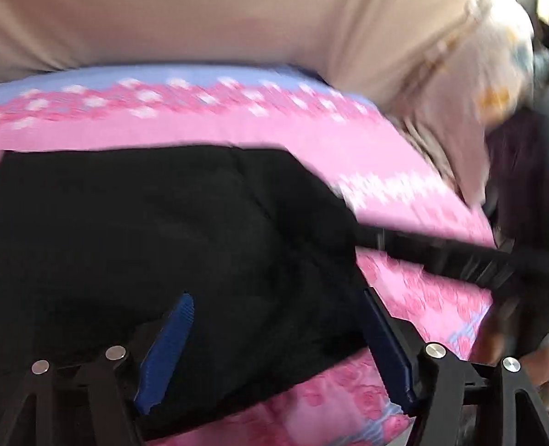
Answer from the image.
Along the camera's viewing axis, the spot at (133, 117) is 14.0 inches out.
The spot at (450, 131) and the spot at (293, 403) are 28.5 inches apart.
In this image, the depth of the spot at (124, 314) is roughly 6.3 inches.
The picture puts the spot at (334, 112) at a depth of 23.1 inches.
